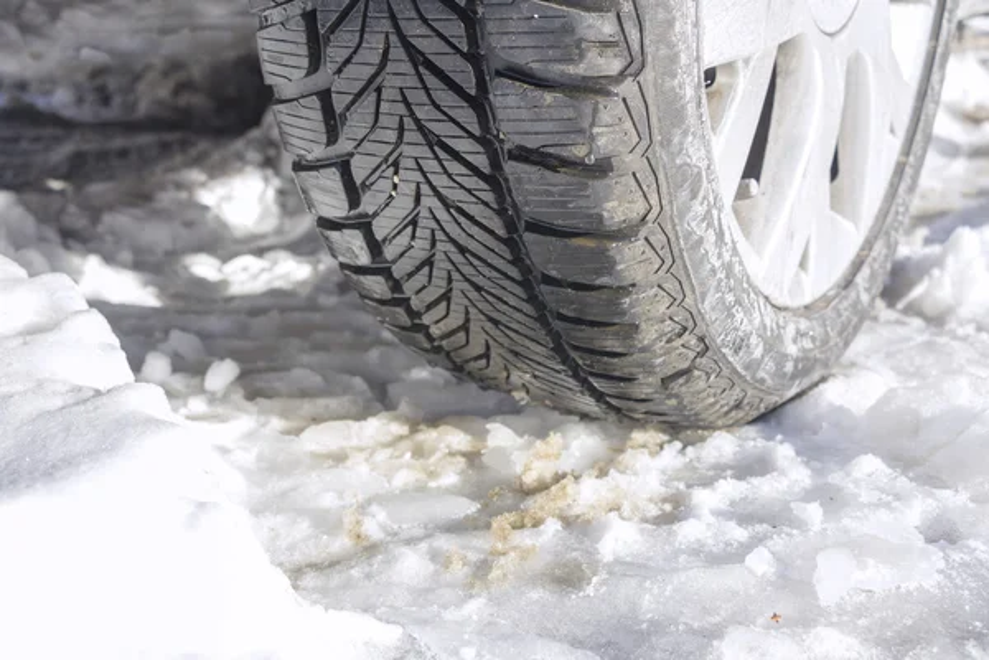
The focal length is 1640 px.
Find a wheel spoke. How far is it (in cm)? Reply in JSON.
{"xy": [810, 167], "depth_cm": 90.6}
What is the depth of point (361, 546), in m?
0.804
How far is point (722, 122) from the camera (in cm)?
80.9
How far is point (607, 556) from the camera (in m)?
0.791
